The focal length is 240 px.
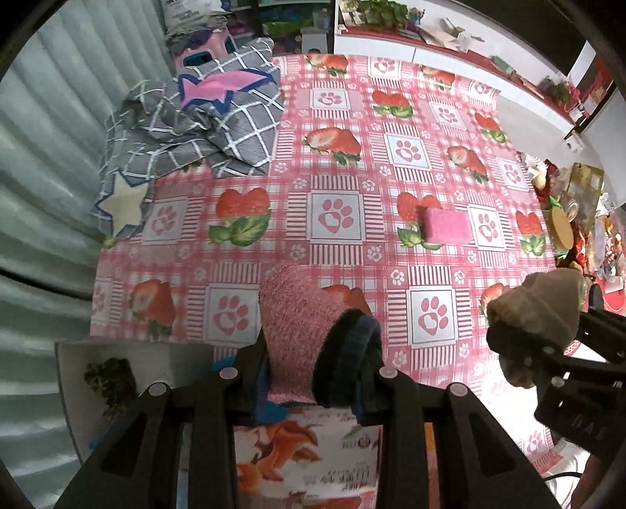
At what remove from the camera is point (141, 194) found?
0.958 ft

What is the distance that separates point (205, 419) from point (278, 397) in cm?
4.3

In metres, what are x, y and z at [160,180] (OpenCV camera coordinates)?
(-0.238, -0.141, 0.320)

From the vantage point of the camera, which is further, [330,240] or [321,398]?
[330,240]

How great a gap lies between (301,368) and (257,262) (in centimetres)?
21.2

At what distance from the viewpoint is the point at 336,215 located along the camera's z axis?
0.966 ft

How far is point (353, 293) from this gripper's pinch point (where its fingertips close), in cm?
15.1

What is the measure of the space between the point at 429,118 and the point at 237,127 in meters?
0.347

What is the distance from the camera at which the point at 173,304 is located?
27.0 cm

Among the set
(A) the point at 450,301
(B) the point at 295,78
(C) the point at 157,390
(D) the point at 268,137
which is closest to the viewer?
(C) the point at 157,390

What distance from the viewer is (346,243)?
28.6 centimetres

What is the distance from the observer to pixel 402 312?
26.4 centimetres

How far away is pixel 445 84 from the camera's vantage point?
0.350 metres

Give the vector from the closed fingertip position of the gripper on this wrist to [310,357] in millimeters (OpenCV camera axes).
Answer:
(1, -2, -48)

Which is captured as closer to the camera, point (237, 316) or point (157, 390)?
point (157, 390)

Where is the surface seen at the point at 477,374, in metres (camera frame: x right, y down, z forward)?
(0.226, 0.143, 0.237)

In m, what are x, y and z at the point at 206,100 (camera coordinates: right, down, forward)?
(-0.146, -0.241, 0.264)

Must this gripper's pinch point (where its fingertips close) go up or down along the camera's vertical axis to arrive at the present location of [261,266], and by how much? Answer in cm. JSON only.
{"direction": "up", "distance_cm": 3.5}

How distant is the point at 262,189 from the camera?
1.013 feet

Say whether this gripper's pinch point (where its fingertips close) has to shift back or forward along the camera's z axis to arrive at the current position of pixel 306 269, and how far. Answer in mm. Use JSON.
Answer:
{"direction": "forward", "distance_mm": 149}

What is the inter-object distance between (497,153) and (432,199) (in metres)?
0.242

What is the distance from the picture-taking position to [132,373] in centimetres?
23.9

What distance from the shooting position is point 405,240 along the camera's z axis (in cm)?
28.6

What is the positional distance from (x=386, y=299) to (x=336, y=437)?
16.2 centimetres

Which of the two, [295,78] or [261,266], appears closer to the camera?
[261,266]

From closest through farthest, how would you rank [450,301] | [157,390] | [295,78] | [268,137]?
1. [157,390]
2. [450,301]
3. [268,137]
4. [295,78]

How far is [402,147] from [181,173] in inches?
13.91
